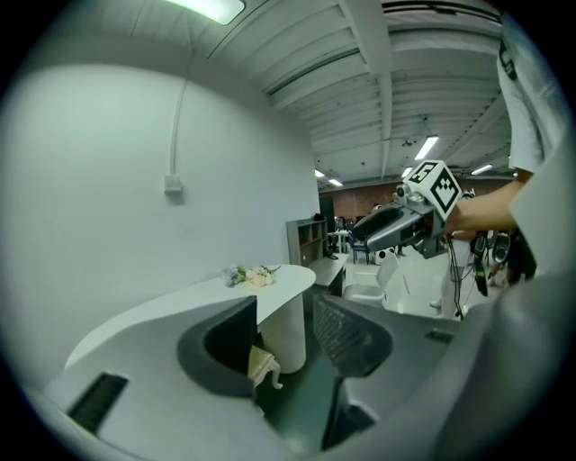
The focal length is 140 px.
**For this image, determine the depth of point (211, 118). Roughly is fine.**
733 mm

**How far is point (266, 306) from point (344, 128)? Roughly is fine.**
3010 mm

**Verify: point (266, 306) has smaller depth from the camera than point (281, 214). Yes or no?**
yes

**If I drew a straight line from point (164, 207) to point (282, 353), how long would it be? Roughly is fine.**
1091 mm

